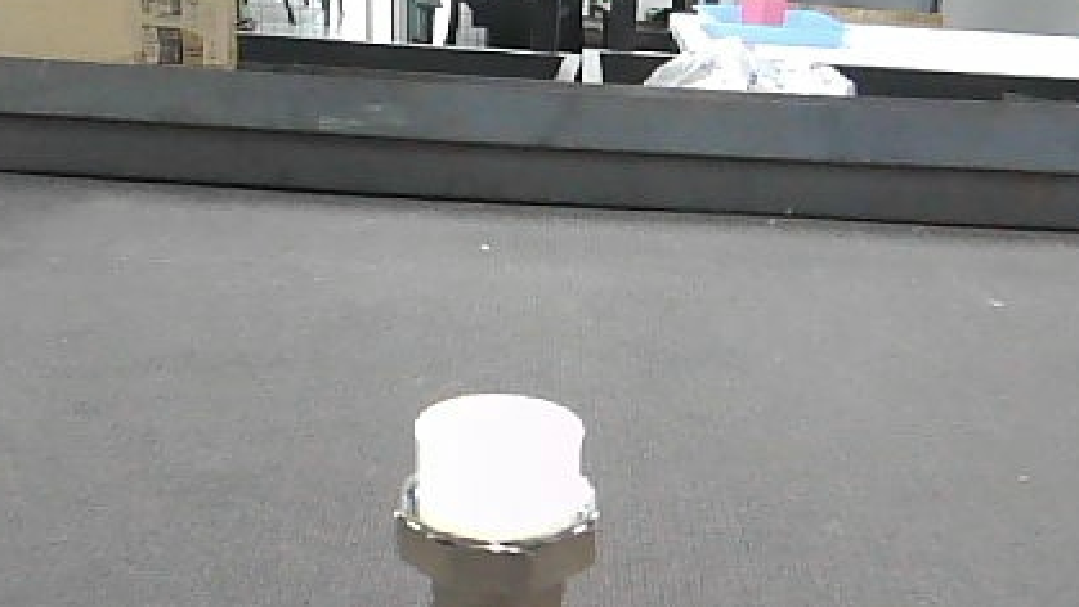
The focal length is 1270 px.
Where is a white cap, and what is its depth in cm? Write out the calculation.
Pixel: (498, 456)
Edge pixels: (415, 468), (580, 468)
Span in the image = 580 − 415 = 165 px
True span ≈ 3.6 cm
Distance from the camera = focal length × true span ÷ span in the image = 1270 × 3.6 ÷ 165 = 27.7 cm
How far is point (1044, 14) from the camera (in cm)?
273.2
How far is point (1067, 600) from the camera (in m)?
0.420
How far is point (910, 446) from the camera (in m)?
0.534
